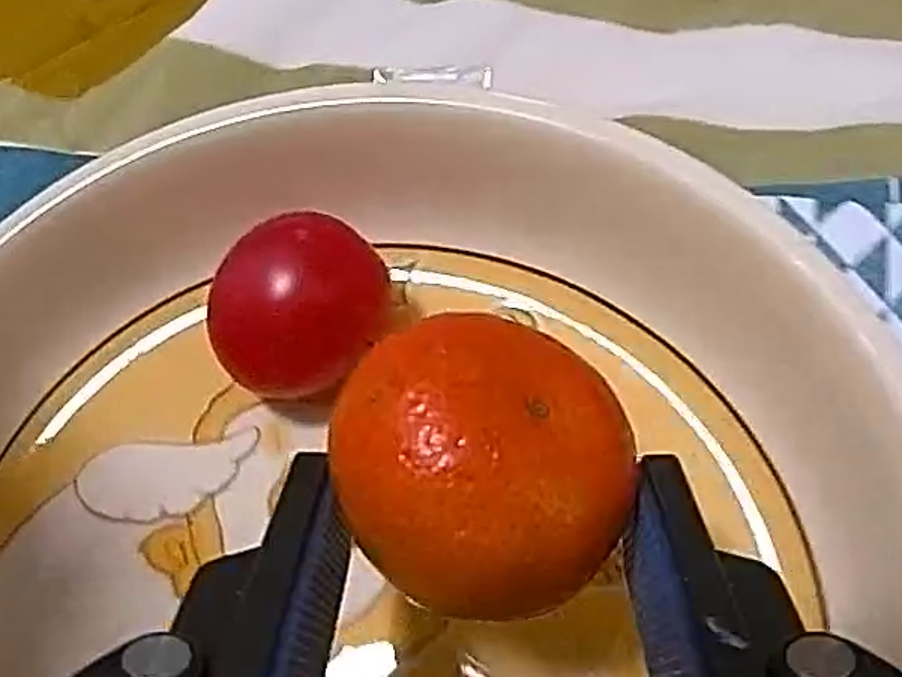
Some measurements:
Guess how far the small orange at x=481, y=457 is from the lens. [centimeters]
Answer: 10.0 centimeters
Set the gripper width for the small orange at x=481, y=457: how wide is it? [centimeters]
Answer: 3.8 centimeters
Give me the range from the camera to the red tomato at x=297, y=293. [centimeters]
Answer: 15.2 centimeters
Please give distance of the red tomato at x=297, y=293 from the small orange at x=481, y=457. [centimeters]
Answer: 6.2 centimeters
